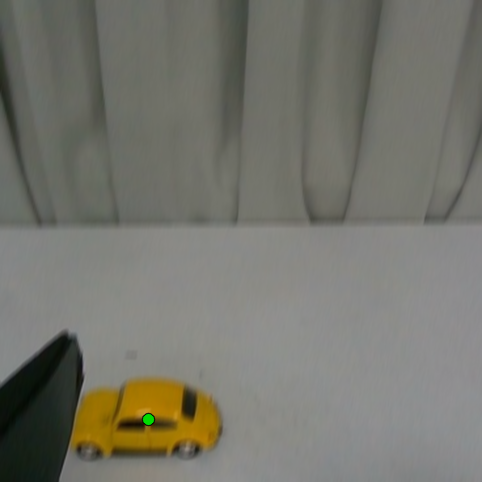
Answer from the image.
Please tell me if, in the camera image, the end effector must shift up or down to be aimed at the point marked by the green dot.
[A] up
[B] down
[B] down
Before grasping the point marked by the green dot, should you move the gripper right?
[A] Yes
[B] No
[B] No
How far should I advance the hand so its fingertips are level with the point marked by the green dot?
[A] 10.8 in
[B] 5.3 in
[B] 5.3 in
